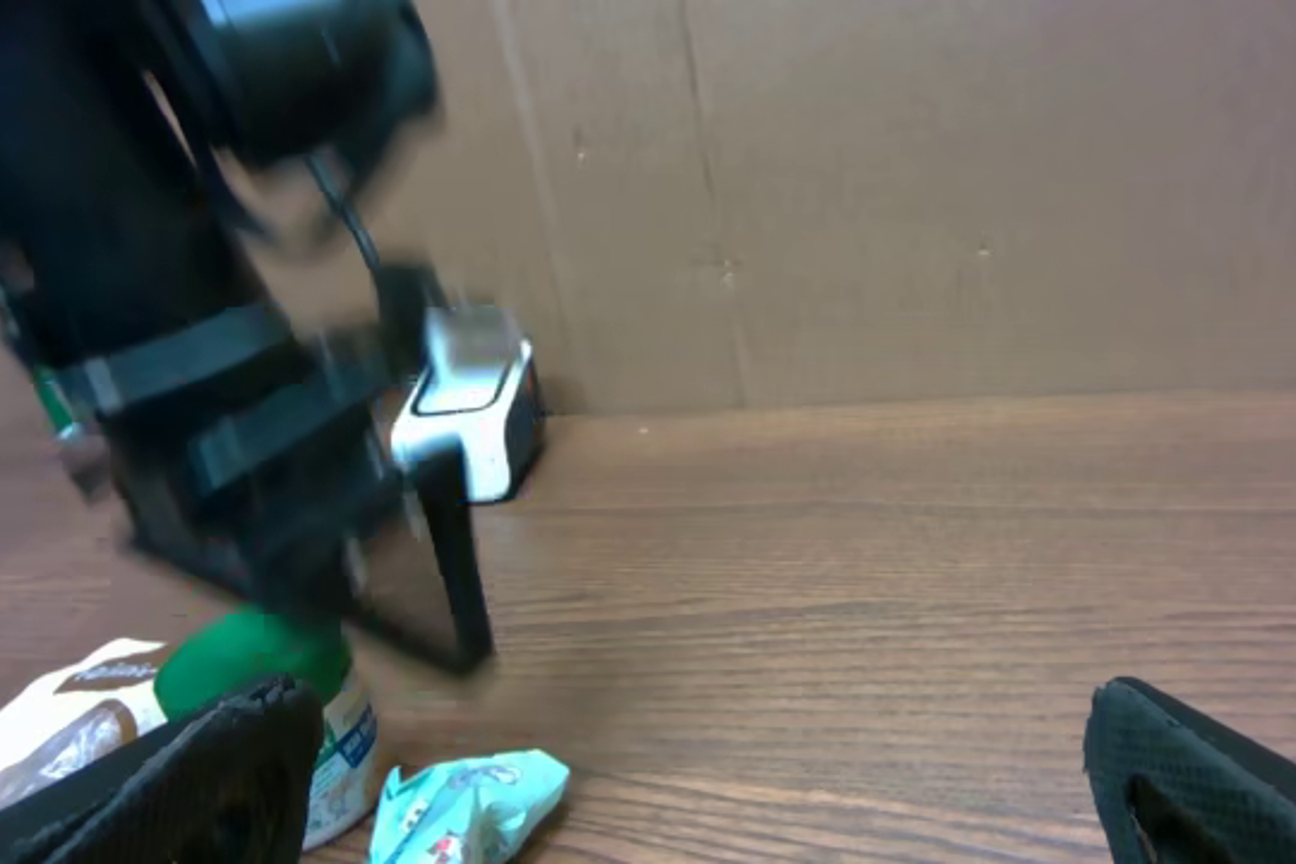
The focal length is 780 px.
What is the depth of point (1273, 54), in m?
0.472
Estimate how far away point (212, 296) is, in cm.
22.0
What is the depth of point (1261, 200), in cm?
51.0
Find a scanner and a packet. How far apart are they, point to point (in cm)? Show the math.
Scanner: pixel (476, 394), depth ≈ 58.3 cm
Packet: pixel (469, 805), depth ≈ 27.6 cm
Gap across the image ≈ 18.4 cm
Depth gap = 58.3 - 27.6 = 30.7 cm
Distance = √(gap across the image² + depth gap²) = √(18.4² + 30.7²) = 35.8 cm
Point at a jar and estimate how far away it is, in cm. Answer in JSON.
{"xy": [250, 649], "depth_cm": 30.6}
